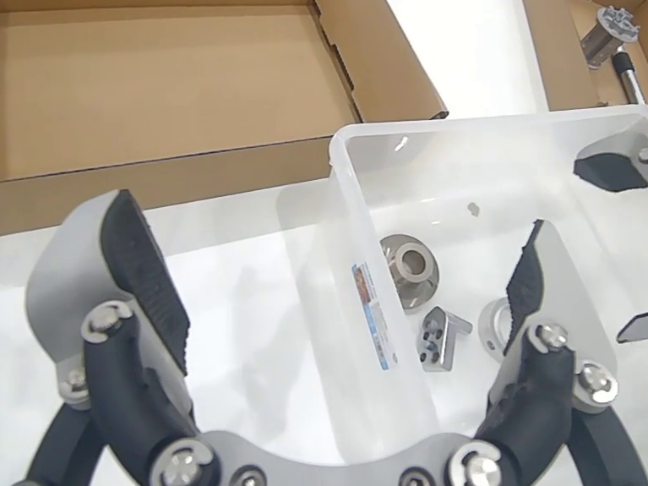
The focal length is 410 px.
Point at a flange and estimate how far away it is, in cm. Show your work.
Location: (410, 264)
Endpoints: (401, 234), (425, 303)
Size in pixels = sqrt((425 - 401)**2 + (303 - 234)**2) = 73 px
True size ~ 5.4 cm
Depth = focal length * true size / size in pixels = 410 * 5.4 / 73 = 30.3 cm
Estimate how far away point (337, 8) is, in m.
0.377
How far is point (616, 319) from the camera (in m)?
0.340
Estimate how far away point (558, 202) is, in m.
0.385
